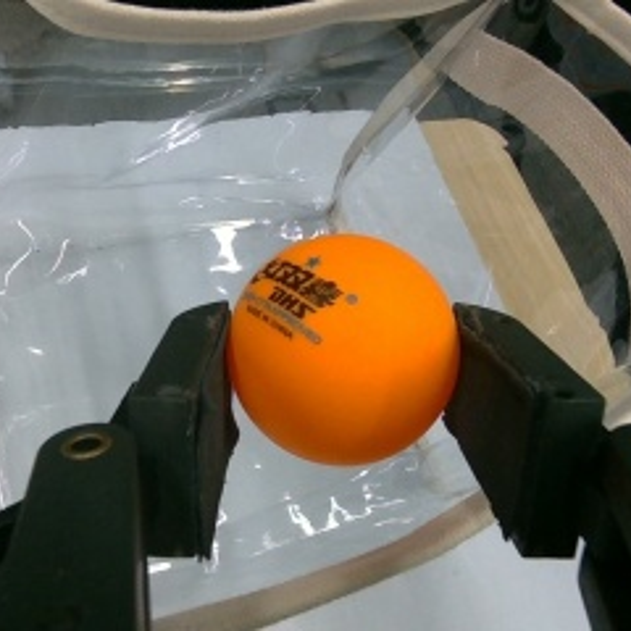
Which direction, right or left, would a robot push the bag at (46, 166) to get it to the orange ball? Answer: Right.
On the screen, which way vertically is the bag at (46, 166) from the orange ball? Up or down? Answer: Up.
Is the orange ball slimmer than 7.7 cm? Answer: Yes.
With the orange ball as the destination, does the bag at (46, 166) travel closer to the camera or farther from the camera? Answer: Closer.
